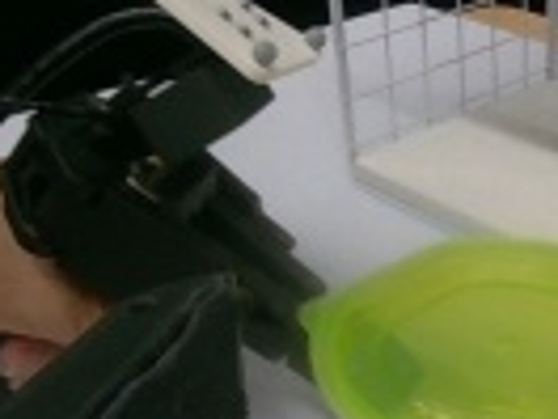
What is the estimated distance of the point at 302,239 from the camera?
17.04 inches

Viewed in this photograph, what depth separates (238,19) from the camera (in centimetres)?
27.0

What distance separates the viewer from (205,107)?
271 millimetres

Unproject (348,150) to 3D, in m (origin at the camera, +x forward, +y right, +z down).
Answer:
(0.469, 0.036, -0.029)

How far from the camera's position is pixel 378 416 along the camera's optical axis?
24.4 centimetres

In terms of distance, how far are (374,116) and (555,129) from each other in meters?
0.113

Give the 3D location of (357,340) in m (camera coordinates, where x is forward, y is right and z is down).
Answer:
(0.274, 0.023, 0.039)

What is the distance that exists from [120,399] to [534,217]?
1.138 feet

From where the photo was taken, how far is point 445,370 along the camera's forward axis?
267mm

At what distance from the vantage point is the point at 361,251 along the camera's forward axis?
41.7 centimetres

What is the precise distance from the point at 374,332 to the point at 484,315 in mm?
35

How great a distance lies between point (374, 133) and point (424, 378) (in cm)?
27.4

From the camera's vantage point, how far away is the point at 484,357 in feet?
0.883

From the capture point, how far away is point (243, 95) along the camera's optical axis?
0.273 metres

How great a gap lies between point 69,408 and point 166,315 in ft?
0.054

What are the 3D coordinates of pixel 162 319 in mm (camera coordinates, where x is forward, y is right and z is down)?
(88, -10, 10)

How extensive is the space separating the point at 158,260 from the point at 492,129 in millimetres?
265

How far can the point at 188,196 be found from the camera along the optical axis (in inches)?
11.46
